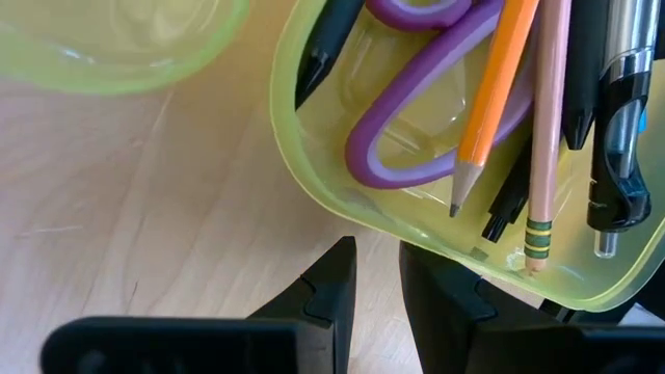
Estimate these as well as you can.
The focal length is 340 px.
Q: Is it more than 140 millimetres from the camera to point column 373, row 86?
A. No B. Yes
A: A
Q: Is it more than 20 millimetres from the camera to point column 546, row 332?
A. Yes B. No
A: A
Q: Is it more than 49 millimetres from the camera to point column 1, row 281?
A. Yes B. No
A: A
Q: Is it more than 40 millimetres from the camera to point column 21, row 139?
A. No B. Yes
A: B
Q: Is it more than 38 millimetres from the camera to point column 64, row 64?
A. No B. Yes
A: B
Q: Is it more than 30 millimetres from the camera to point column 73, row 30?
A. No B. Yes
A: B
